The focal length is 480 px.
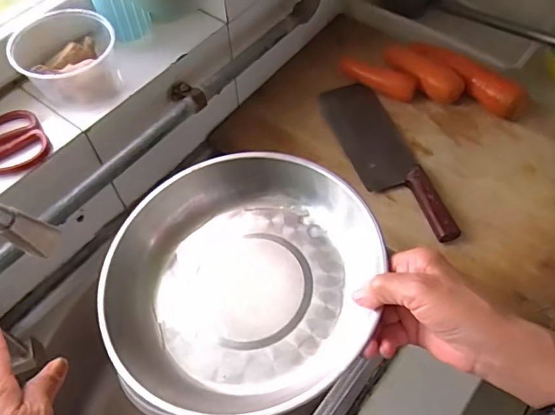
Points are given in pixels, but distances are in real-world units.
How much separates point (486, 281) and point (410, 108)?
317 mm

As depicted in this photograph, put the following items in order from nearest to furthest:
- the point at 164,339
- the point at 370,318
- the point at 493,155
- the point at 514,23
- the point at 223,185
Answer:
the point at 370,318, the point at 164,339, the point at 223,185, the point at 493,155, the point at 514,23

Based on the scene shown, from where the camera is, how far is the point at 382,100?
2.609 ft

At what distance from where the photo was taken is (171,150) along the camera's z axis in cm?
73.4

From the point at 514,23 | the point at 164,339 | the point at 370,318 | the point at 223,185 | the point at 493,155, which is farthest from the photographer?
the point at 514,23

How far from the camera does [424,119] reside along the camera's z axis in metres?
0.778

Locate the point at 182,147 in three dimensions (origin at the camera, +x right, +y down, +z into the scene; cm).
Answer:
(-14.6, -9.0, 74.3)

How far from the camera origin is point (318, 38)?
2.844 ft

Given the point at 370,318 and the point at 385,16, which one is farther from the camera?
the point at 385,16

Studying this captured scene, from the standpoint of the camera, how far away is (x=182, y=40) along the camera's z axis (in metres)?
0.662

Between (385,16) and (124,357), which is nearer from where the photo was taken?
(124,357)

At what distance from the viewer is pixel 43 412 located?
1.258ft

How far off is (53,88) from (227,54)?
0.246 metres

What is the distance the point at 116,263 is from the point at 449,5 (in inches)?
30.17

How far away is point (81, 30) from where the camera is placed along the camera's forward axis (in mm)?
601

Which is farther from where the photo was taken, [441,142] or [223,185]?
[441,142]

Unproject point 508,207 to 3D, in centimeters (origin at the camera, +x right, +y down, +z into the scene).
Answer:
(32.7, 0.1, 66.8)

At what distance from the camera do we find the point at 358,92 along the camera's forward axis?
31.15 inches

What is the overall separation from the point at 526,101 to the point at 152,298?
0.642 m

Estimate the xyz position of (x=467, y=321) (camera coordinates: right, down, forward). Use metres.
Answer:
(0.132, 0.079, 0.323)

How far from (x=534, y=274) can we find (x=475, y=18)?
491 mm

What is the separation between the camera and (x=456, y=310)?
1.067 ft

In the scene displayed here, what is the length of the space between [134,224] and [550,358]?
357 mm
